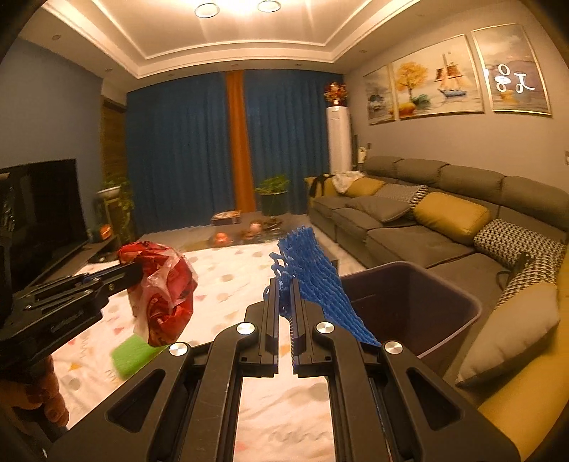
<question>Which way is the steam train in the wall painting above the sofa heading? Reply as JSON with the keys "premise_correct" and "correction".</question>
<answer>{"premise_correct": false, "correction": "The painting shows a sailing ship, not a steam train."}</answer>
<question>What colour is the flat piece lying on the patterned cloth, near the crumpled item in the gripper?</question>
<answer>Green</answer>
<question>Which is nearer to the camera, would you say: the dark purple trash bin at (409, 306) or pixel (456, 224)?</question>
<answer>The dark purple trash bin at (409, 306).</answer>
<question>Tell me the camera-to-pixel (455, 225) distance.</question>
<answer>114.4 centimeters.</answer>
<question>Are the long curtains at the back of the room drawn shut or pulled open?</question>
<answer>Drawn shut</answer>
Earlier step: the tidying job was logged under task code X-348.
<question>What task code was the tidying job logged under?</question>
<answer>The tidying job was logged under task code X-348.</answer>
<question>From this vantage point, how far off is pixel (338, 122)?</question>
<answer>291.8 centimeters.</answer>
